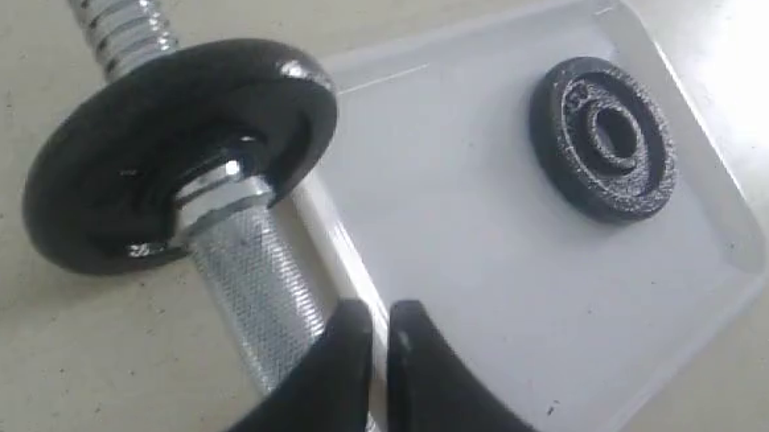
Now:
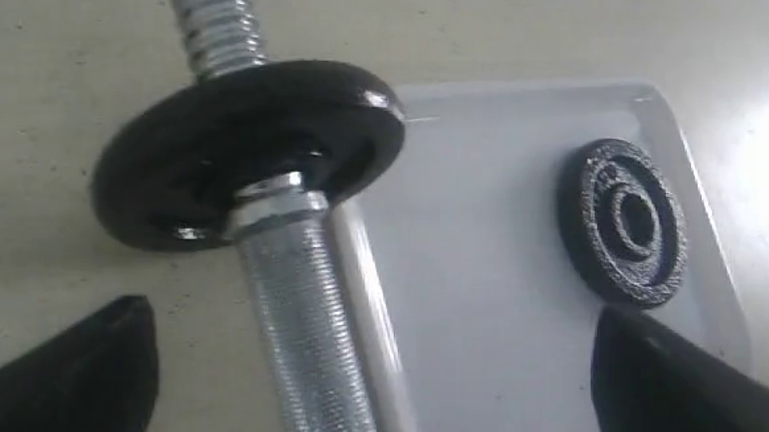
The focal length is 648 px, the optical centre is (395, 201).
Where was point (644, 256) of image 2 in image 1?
[630, 168]
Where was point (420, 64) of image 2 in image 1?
[360, 26]
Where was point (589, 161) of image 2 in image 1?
[556, 85]
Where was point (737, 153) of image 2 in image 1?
[715, 42]
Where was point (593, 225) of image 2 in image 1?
[571, 148]
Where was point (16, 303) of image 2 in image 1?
out of view
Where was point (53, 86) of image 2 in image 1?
out of view
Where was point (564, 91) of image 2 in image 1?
[518, 20]
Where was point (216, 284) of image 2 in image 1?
[192, 292]
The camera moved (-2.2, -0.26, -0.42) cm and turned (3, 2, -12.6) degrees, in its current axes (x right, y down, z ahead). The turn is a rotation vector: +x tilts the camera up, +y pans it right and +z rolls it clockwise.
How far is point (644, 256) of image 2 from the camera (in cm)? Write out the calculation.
Match in image 1: (630, 168)
Lens distortion: small
With the camera's turn undone = (630, 168) rotated by (-3, -2, 12.6) degrees = (603, 251)
Disparity in x = 603 - 644 = -41 px
Pixels from centre = 603 - 395 = 208 px
Depth = (focal length * move right - pixels from centre * move ahead) / disparity = (648 * (-2.2) - 208 * (-0.42)) / (-41) = (-1425.6 - (-87.36)) / (-41) = -1338.24 / (-41) = 32.6 cm
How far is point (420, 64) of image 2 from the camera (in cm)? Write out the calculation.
Match in image 1: (360, 26)
Lens distortion: small
With the camera's turn undone = (360, 26) rotated by (-3, -2, 12.6) degrees = (373, 56)
Disparity in x = 373 - 420 = -47 px
Pixels from centre = 373 - 395 = -22 px
Depth = (focal length * move right - pixels from centre * move ahead) / disparity = (648 * (-2.2) - (-22) * (-0.42)) / (-47) = (-1425.6 - 9.24) / (-47) = -1434.84 / (-47) = 30.5 cm
